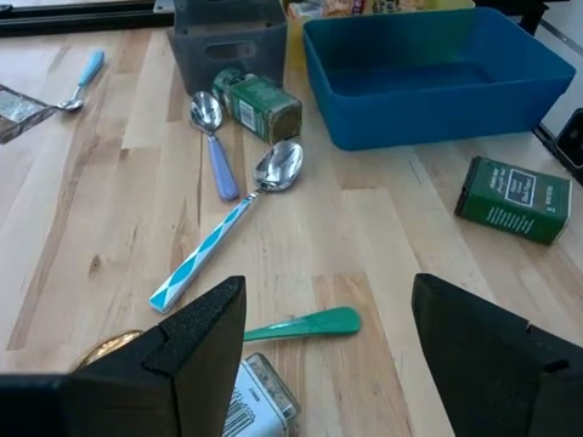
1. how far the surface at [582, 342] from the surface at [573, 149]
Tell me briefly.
Around 20.2 cm.
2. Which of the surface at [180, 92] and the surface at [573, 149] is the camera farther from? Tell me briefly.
The surface at [180, 92], it's more distant.
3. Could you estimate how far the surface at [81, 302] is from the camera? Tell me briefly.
29.2 cm from the camera.
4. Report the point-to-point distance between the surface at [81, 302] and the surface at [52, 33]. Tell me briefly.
Straight line: 53.6 cm.
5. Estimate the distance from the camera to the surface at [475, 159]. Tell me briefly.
I'd say 34.8 cm.
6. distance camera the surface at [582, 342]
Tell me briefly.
That's 26.4 cm.
